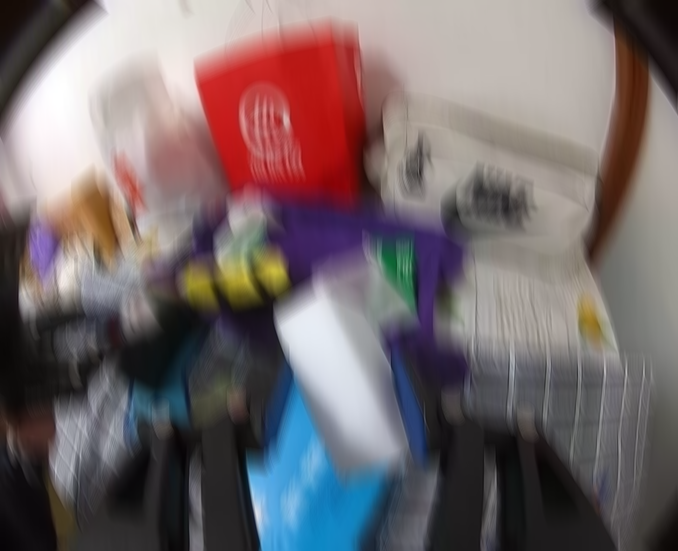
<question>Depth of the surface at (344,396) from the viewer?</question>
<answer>91 millimetres</answer>
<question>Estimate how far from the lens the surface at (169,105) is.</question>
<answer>278 millimetres</answer>
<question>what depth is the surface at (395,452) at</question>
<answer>86 millimetres</answer>
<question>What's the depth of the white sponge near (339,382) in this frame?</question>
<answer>93 millimetres</answer>
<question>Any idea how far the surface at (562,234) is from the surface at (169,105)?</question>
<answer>623 millimetres</answer>
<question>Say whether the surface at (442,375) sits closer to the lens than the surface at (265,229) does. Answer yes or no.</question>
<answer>Yes</answer>
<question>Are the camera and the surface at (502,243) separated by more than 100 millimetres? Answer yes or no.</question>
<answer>Yes</answer>
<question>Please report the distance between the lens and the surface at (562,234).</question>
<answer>249 millimetres</answer>
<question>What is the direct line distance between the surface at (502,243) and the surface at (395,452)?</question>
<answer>299 millimetres</answer>
